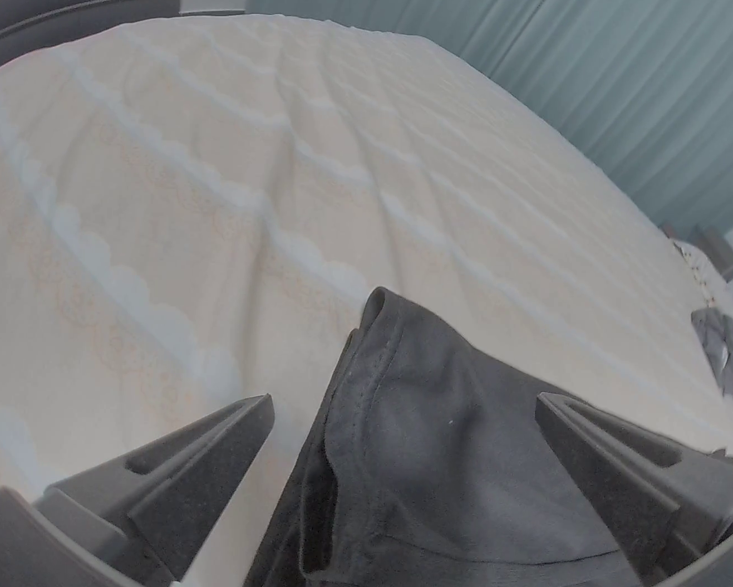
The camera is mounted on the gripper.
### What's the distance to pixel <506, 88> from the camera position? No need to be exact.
The camera is 105 cm from pixel <506, 88>.

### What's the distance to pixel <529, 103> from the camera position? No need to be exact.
The camera is 105 cm from pixel <529, 103>.

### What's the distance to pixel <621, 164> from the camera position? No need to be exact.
The camera is 101 cm from pixel <621, 164>.

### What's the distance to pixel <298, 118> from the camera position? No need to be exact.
The camera is 20 cm from pixel <298, 118>.

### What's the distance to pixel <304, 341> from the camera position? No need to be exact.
The camera is 13 cm from pixel <304, 341>.

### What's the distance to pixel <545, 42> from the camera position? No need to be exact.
The camera is 83 cm from pixel <545, 42>.

